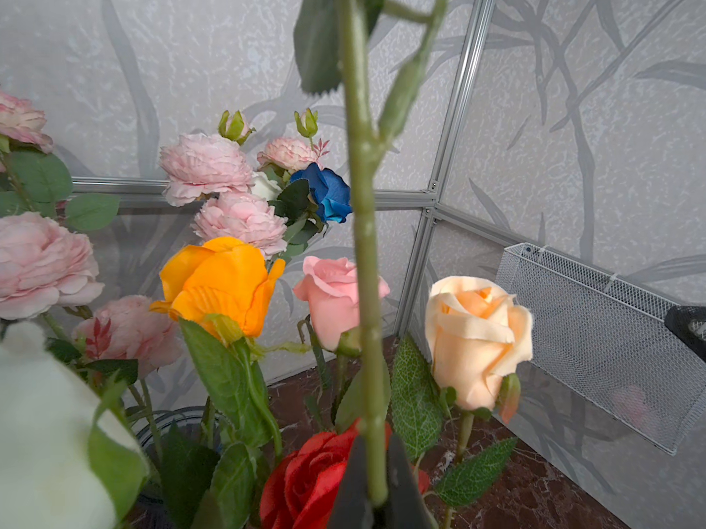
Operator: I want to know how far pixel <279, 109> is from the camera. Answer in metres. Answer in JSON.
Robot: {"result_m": 0.548}
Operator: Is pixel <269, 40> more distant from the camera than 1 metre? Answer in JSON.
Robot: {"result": false}
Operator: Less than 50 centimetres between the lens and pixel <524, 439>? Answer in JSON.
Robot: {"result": false}
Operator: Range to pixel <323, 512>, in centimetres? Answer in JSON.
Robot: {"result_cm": 15.3}
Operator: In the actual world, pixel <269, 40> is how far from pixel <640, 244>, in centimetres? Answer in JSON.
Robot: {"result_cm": 68.6}
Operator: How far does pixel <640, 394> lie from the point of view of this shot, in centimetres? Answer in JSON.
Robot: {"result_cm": 49.8}
